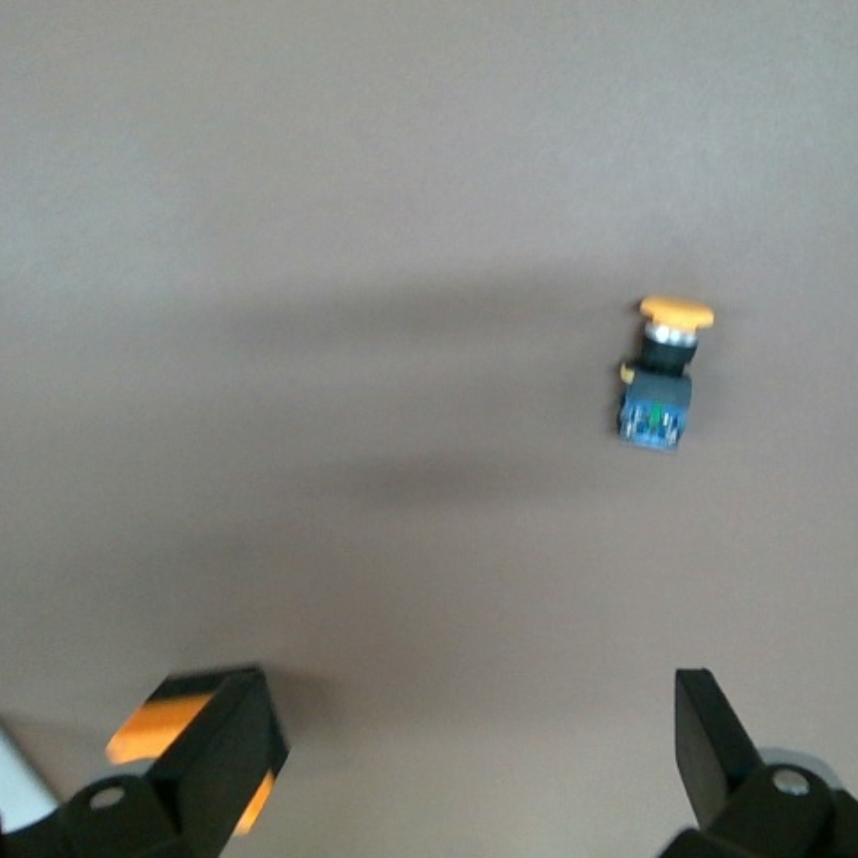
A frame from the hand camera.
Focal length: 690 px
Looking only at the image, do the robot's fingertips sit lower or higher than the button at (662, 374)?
Lower.

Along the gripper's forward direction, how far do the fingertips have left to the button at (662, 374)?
~8.8 in.

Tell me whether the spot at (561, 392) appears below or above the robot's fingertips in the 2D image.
Above.

